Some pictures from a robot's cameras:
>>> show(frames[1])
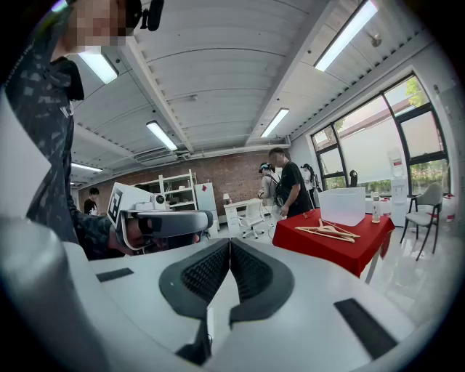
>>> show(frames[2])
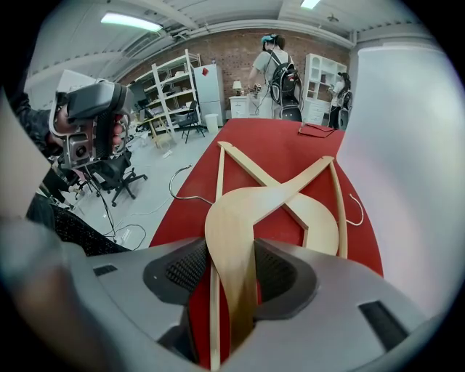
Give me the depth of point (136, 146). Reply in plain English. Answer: The distance between the lens and point (136, 146) is 2.65 m.
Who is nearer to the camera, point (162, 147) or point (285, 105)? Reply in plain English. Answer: Looking at point (162, 147) and point (285, 105), what sits nearer the lens is point (285, 105).
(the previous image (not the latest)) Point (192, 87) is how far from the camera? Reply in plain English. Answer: The camera is separated from point (192, 87) by 1.41 m.
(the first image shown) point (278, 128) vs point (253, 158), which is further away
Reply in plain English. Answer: Ranking point (278, 128) and point (253, 158) by depth, the farther comes out as point (253, 158).
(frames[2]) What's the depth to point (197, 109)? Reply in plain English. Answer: The estimated depth of point (197, 109) from the camera is 2.63 m.
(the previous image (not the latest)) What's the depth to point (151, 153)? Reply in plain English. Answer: The depth at point (151, 153) is 2.92 m.
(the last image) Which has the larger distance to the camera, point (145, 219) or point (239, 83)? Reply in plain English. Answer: Given point (145, 219) and point (239, 83), the farther one from the lens is point (239, 83).
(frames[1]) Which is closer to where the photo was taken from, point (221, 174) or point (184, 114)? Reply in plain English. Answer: The nearer to the camera, of point (221, 174) and point (184, 114), is point (184, 114).
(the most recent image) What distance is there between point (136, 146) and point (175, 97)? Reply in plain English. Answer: distance from point (136, 146) to point (175, 97) is roughly 2.00 m
